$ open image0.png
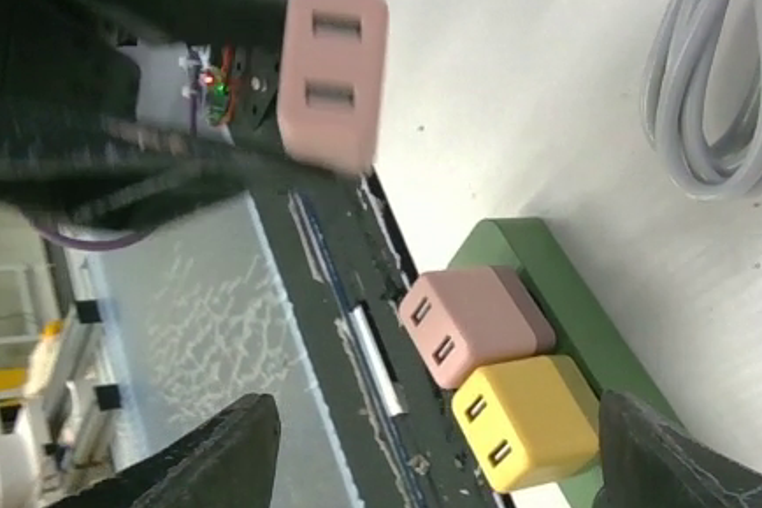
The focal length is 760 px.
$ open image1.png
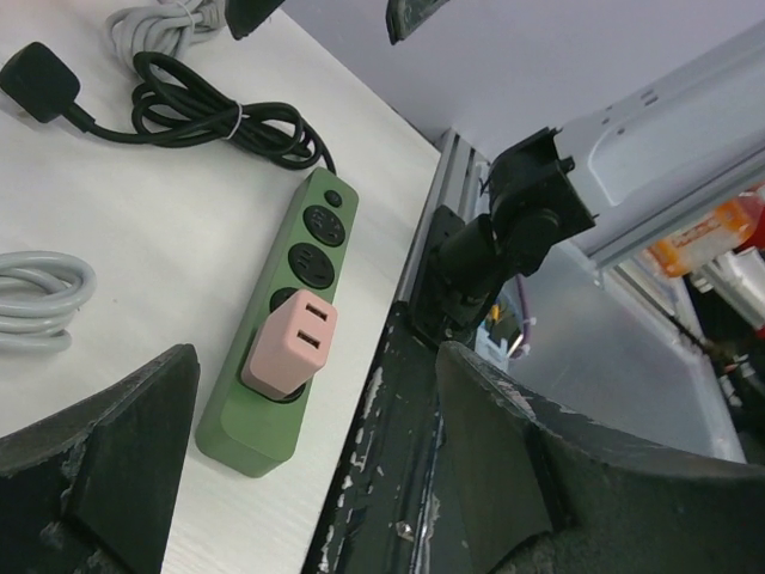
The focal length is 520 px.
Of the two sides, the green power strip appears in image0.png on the right.
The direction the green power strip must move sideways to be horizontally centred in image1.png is right.
